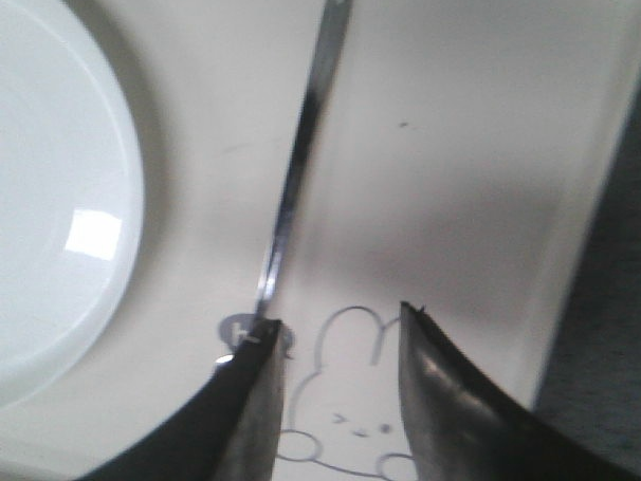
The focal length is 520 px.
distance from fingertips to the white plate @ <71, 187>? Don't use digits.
Six inches.
